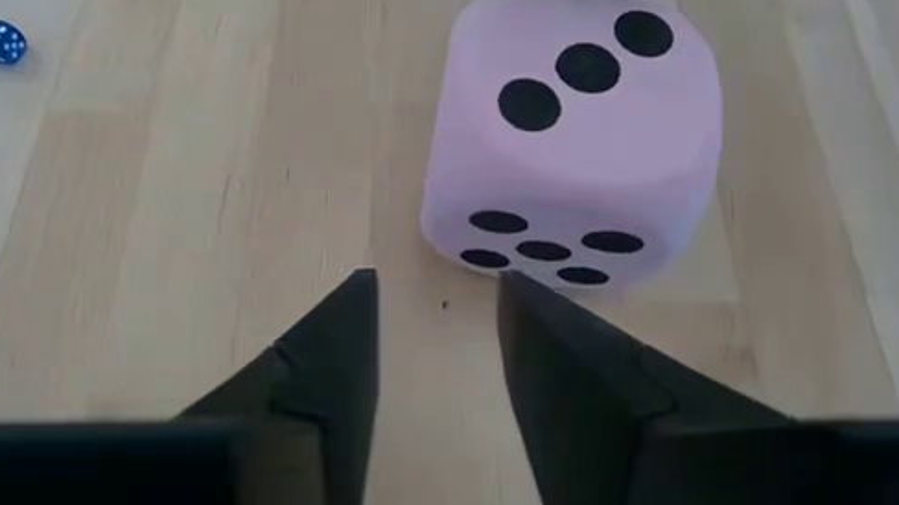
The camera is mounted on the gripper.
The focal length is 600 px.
Up/down to aim the fingers at the small blue die @ x=0, y=41 (camera frame) = up
planar end effector move to the pink die @ x=573, y=161 (cm; use signs: + is right and up) = [3.8, 0.8]
left or right from the fingertips to the small blue die @ x=0, y=41 = left
the pink die @ x=573, y=161 depth from viewpoint (cm) = 15.7
the small blue die @ x=0, y=41 distance from viewpoint (cm) = 25.3
